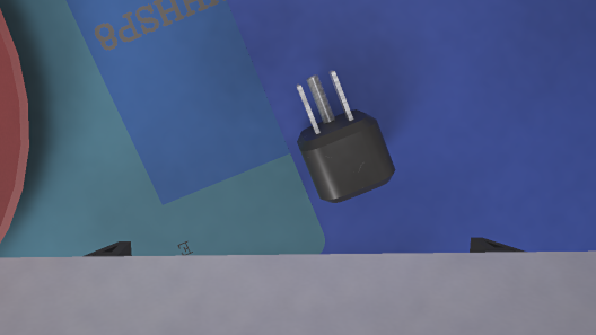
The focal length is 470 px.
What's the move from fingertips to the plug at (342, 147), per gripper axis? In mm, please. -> Should be 15 mm to the right, 30 mm up and 19 mm forward.
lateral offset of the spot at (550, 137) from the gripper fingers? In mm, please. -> Roughly 105 mm to the right.
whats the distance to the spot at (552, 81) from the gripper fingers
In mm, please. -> My estimate: 126 mm.
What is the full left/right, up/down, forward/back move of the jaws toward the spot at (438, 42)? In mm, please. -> I'd say 57 mm to the right, 64 mm up and 52 mm forward.
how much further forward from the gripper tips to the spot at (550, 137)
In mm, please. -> About 51 mm along the axis.
